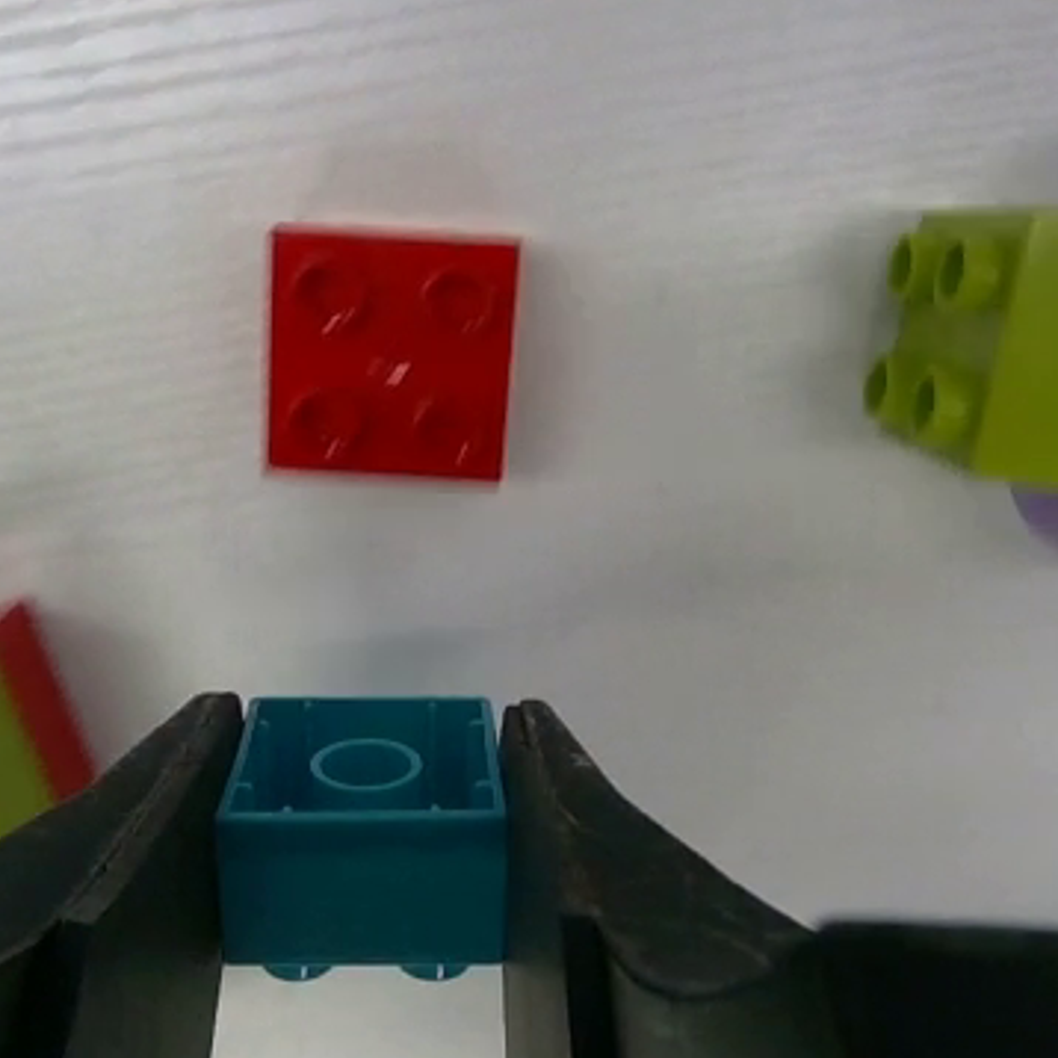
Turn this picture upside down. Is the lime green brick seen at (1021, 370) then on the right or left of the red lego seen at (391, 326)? left
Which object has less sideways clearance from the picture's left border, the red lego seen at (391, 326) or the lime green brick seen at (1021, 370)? the red lego
